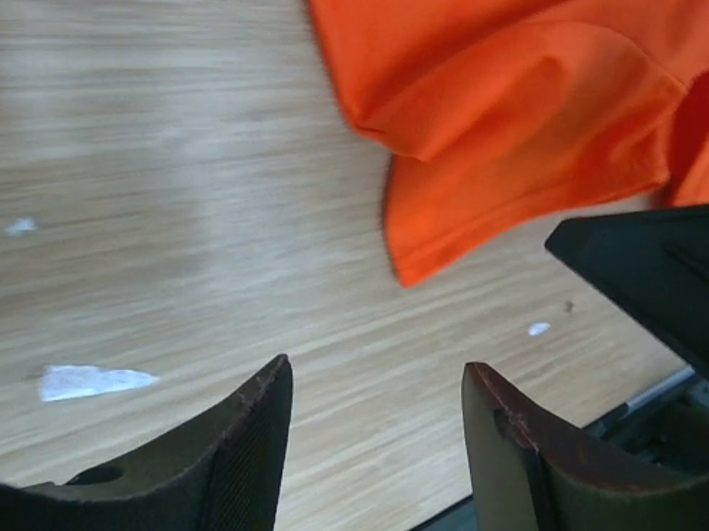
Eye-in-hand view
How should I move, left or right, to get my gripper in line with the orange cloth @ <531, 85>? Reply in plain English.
From the hand's current position, the orange cloth @ <531, 85> is to the right.
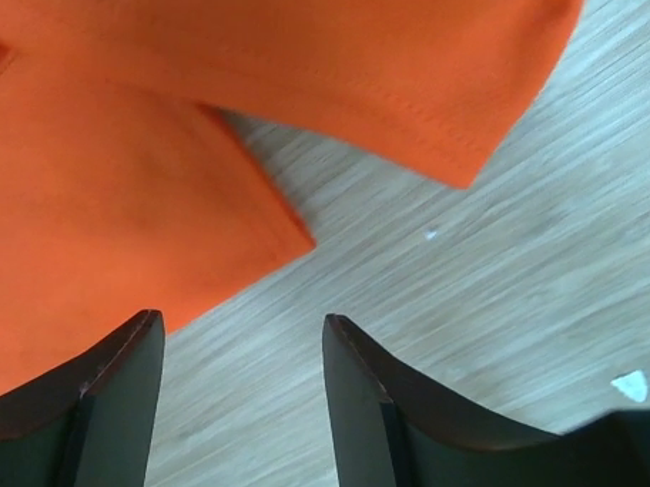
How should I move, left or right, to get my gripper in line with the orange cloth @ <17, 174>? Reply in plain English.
From the hand's current position, the orange cloth @ <17, 174> is to the left.
